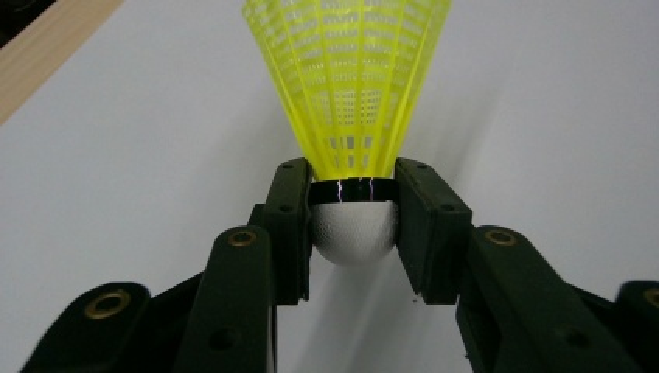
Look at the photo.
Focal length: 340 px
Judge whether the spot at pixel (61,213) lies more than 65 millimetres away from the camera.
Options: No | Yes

Yes

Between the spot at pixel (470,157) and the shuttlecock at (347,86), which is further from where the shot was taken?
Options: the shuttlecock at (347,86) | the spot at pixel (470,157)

the spot at pixel (470,157)

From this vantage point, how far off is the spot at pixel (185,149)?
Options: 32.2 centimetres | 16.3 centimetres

16.3 centimetres

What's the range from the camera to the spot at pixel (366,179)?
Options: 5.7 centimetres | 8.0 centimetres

8.0 centimetres

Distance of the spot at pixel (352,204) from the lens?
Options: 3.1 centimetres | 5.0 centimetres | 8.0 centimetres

8.0 centimetres

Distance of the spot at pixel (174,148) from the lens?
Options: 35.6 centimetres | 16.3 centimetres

16.3 centimetres

